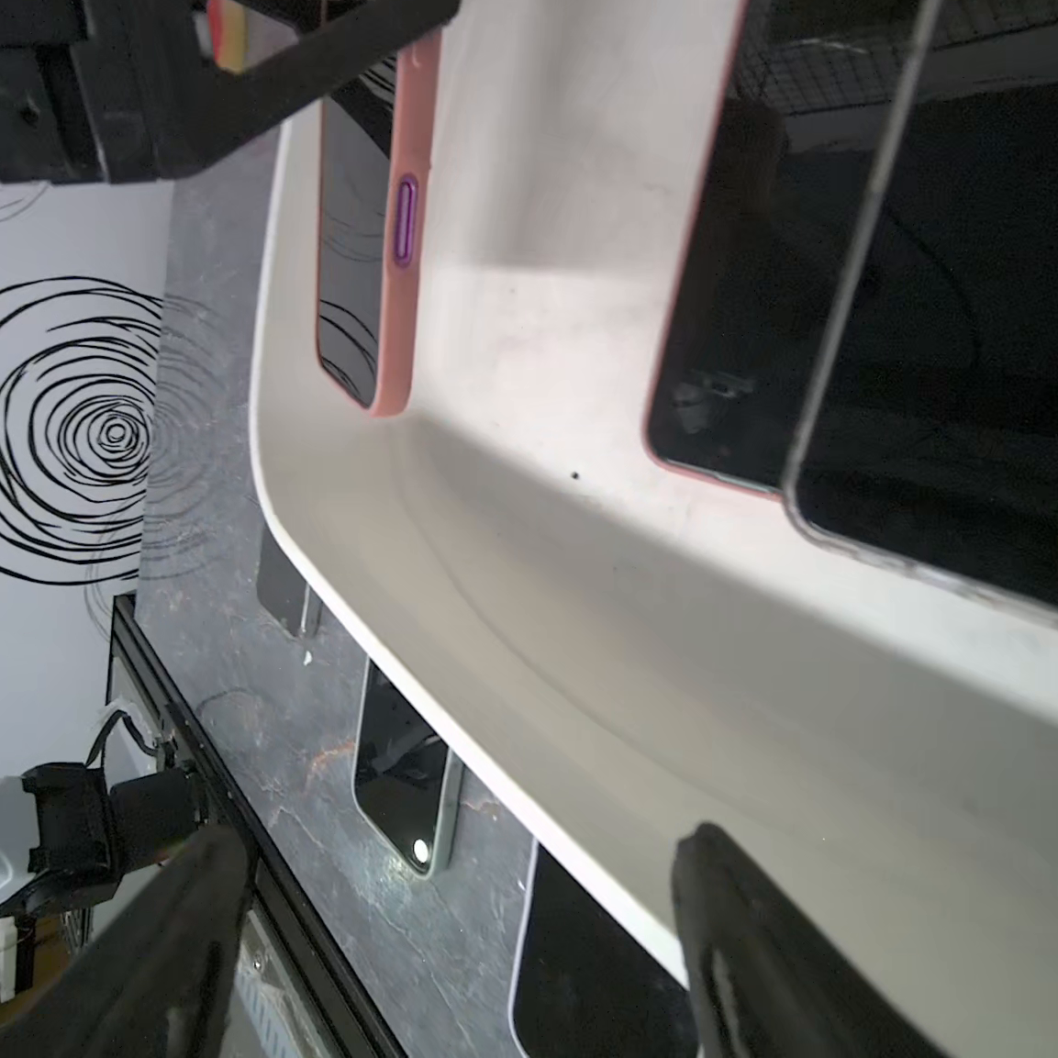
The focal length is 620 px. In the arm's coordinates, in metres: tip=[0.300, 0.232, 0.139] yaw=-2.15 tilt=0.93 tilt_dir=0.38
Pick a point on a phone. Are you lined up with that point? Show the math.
Phone: at (382, 107)
Spot straight below the gripper: (778, 702)
Error right in the picture ~ -0.054 m
Error up in the picture ~ 0.144 m
Picture right, in the arm's axes = (cos(yaw), sin(yaw)) = (cos(-2.15), sin(-2.15)) = (-0.547, -0.837)
Picture up, in the arm's axes = (-sin(yaw), cos(yaw)) = (0.837, -0.547)
Move = error right * picture right + error up * picture up = -0.054 * (-0.547, -0.837) + 0.144 * (0.837, -0.547) = (0.150, -0.034) m
Goal = tip + move = (0.300, 0.232) + (0.150, -0.034) = (0.450, 0.198) m
Distance to move = sqrt(0.150**2 + (-0.034)**2) = 0.154 m
Lined up (within 0.02 m)? 0.154 >= 0.02, so no
